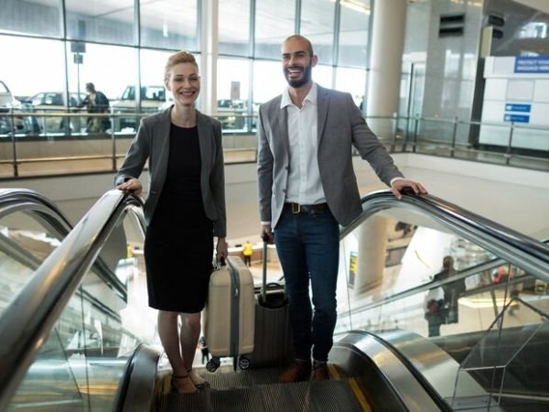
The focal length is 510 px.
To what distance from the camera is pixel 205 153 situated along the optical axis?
2657mm

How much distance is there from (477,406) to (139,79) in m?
12.8

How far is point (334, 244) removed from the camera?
284 cm

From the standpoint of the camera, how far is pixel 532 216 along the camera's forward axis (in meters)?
10.9

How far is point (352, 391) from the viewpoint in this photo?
2.75m

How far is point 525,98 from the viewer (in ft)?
40.2

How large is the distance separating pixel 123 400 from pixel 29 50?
11.4 metres

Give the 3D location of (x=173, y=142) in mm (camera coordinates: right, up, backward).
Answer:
(-513, 324, -2632)

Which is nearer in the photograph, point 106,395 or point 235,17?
point 106,395

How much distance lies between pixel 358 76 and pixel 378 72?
258 centimetres

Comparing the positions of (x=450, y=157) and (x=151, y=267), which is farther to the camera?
(x=450, y=157)

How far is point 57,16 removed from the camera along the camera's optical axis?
12.1 m

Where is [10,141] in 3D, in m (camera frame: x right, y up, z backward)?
(-4.03, 0.99, -8.03)

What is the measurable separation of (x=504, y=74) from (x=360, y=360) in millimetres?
11728

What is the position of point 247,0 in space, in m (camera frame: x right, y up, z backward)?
(-0.80, 6.14, -15.33)

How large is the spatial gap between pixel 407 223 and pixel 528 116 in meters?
4.38

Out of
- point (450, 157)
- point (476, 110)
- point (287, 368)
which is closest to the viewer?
point (287, 368)

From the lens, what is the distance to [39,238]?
401 cm

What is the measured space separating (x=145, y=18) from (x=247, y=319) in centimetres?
1225

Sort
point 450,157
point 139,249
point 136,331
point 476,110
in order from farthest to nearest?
point 476,110 → point 450,157 → point 139,249 → point 136,331

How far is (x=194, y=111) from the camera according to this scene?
2688 mm

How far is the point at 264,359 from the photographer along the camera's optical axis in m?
3.37
